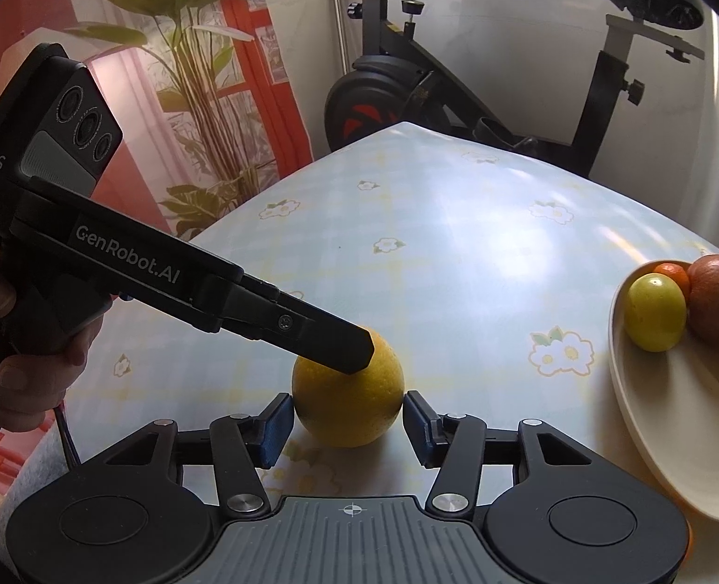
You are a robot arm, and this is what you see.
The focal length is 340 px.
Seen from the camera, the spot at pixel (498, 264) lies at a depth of twenty-five centimetres.
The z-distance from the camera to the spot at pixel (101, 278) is eight centimetres.
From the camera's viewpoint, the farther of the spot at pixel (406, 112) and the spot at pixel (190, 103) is the spot at pixel (406, 112).
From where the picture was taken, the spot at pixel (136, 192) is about fifty-five centimetres away.
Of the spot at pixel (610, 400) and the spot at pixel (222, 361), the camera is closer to the spot at pixel (610, 400).
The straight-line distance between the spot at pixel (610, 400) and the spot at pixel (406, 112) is eighty-one centimetres.
